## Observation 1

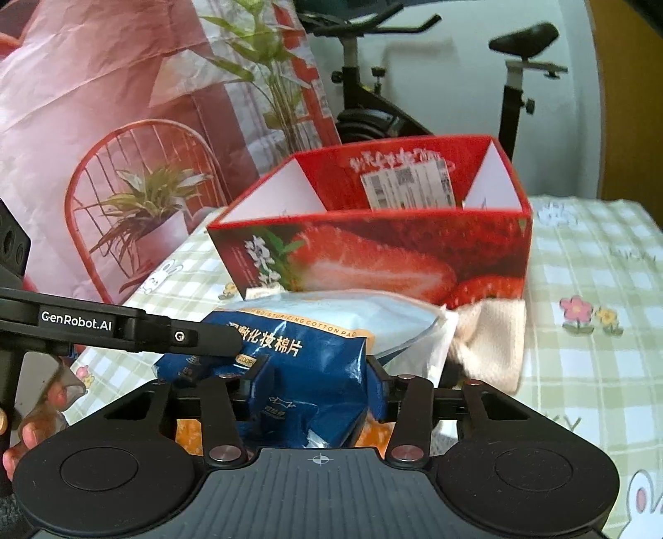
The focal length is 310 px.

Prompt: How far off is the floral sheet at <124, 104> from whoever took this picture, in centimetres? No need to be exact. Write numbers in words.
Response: forty-nine centimetres

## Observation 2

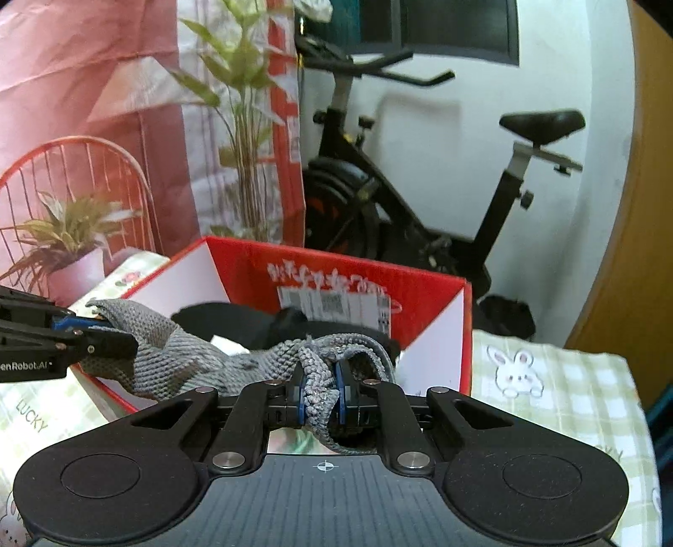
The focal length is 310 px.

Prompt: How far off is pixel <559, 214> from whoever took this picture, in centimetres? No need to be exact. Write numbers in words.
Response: eighty-five centimetres

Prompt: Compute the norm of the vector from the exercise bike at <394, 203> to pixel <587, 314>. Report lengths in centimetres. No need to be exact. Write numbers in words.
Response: sixty-seven centimetres

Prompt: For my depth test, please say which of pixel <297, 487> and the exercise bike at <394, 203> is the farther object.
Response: the exercise bike at <394, 203>

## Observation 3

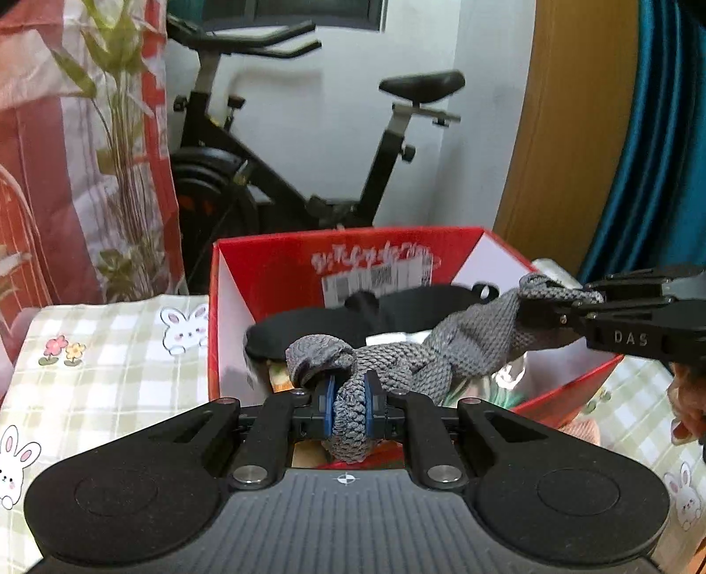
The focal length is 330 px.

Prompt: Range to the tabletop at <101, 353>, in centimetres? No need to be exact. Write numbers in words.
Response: thirty-one centimetres

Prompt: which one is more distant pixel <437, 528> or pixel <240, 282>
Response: pixel <240, 282>

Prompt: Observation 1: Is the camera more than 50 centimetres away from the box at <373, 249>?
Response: no

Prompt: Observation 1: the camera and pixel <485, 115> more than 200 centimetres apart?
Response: no

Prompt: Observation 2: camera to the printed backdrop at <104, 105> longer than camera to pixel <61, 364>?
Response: yes

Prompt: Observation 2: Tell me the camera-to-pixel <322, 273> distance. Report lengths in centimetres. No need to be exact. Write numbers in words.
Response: thirty-two centimetres

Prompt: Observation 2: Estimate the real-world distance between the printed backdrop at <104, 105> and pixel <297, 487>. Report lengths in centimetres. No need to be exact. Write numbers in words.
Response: sixty-nine centimetres

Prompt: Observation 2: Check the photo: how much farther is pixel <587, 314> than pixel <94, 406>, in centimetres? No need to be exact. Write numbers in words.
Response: fifteen centimetres

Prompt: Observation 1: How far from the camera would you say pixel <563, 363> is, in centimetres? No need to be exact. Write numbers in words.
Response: twenty centimetres

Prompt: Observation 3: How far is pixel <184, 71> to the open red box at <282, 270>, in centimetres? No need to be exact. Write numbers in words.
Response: ninety-seven centimetres

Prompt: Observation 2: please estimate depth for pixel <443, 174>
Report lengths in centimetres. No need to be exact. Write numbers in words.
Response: one hundred five centimetres

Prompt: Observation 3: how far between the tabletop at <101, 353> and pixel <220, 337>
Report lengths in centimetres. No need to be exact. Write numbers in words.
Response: twenty-five centimetres

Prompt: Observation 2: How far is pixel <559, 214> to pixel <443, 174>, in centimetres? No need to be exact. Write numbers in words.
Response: forty-six centimetres

